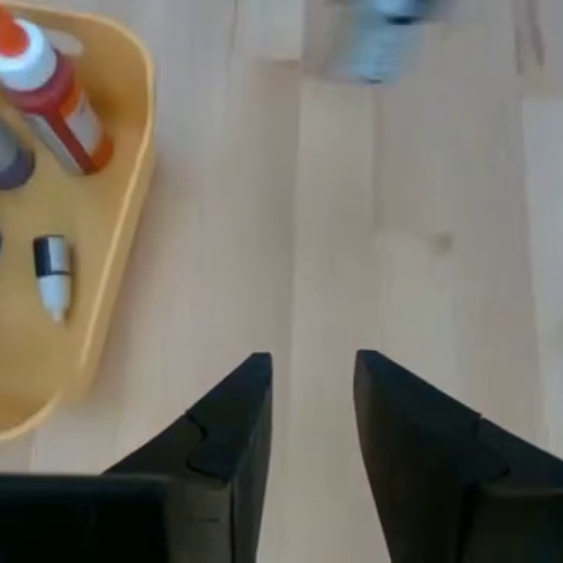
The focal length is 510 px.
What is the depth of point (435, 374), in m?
0.28
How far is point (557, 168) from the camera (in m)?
0.31
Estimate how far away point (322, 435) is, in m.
0.28
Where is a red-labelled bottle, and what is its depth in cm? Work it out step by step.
Location: (35, 71)
Edge pixels: (11, 102), (72, 66)
Size in the image = sqrt((72 - 11)^2 + (102 - 66)^2) = 71 px
Physical size ≈ 3.3 cm
Distance = focal length * physical size / size in the image = 510 * 3.3 / 71 = 23.7 cm
